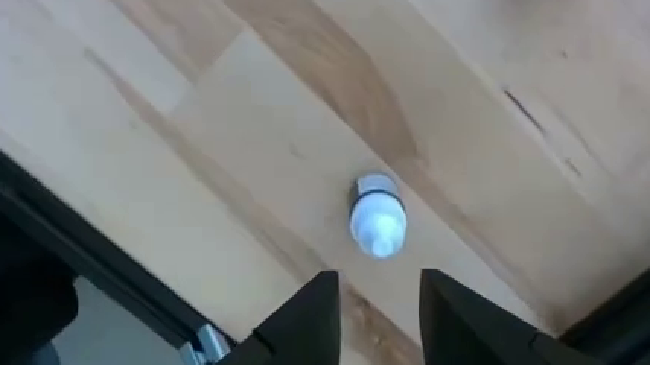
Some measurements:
Query: Is the white-tipped small bottle @ (376, 218) at less than 3 inches from the camera? True or false?
Result: False.
Query: Estimate the true distance between the white-tipped small bottle @ (376, 218) and point (518, 190).
Result: 2.5 inches.
Query: distance camera point (605, 178)
Result: 7.1 inches.
